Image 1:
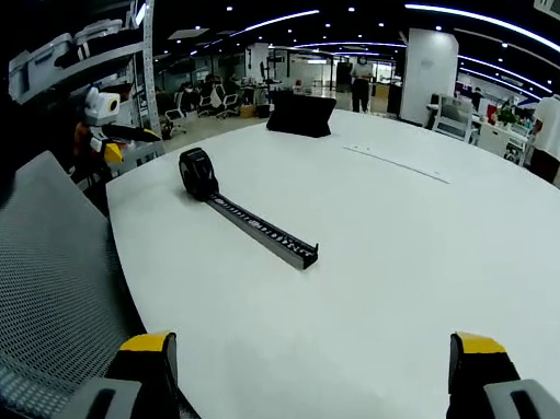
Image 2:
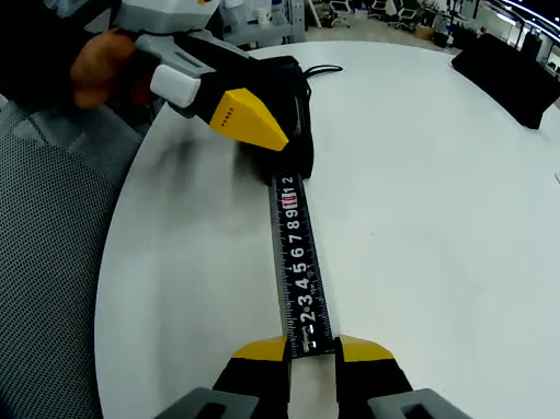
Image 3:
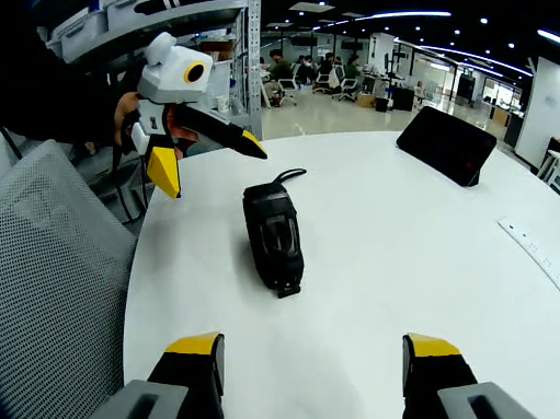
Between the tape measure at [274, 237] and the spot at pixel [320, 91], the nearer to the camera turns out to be the tape measure at [274, 237].
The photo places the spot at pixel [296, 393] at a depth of 14.1 cm.
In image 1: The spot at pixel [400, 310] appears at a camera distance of 19.6 cm.
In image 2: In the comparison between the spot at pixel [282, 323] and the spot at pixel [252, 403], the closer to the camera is the spot at pixel [252, 403].
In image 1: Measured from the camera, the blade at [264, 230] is 30.5 cm away.
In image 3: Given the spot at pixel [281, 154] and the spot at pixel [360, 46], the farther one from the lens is the spot at pixel [360, 46].
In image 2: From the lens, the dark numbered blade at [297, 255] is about 13.4 cm away.
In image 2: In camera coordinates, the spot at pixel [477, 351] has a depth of 8.8 cm.
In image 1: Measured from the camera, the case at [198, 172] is 38.1 cm away.
